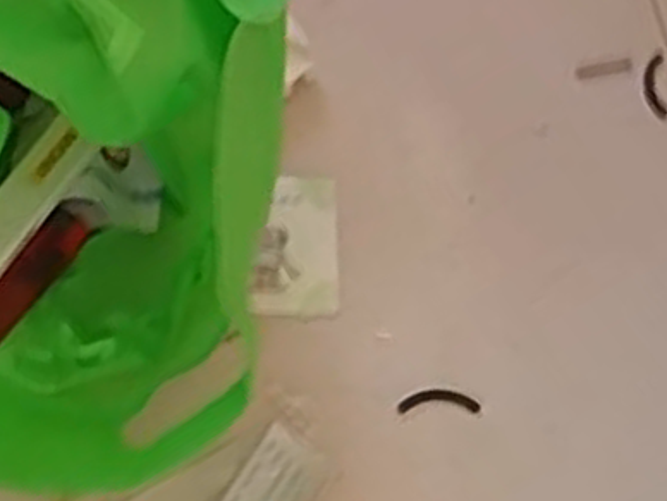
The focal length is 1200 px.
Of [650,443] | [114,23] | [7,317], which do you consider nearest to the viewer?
[114,23]

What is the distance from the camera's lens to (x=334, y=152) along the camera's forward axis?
0.51 meters

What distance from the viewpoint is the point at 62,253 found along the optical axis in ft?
1.49

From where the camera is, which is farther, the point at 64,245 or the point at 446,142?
the point at 446,142

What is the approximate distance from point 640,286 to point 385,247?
104 mm

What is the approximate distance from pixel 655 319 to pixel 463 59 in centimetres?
13.7

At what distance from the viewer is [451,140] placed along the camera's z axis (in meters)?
0.52

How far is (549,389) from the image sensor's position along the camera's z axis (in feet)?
1.55

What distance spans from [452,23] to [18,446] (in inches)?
10.73

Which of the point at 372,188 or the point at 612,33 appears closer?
the point at 372,188

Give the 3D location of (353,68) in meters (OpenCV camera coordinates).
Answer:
(0.008, -0.079, 0.526)

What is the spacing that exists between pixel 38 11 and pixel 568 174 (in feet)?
0.88

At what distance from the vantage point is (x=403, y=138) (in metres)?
0.51

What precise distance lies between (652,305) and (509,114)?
0.10m

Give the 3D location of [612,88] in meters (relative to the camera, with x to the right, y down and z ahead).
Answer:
(0.120, -0.070, 0.540)

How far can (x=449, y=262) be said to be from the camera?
0.49 meters

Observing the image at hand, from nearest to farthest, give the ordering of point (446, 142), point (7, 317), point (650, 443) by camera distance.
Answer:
point (7, 317) → point (650, 443) → point (446, 142)

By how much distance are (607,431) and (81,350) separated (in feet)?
0.66

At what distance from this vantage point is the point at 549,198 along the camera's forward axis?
0.51 m

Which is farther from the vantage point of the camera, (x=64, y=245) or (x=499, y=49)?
(x=499, y=49)

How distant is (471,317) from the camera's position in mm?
481

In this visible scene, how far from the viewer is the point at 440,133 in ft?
1.70

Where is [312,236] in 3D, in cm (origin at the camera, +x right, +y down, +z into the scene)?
(-0.9, -0.5, 48.5)
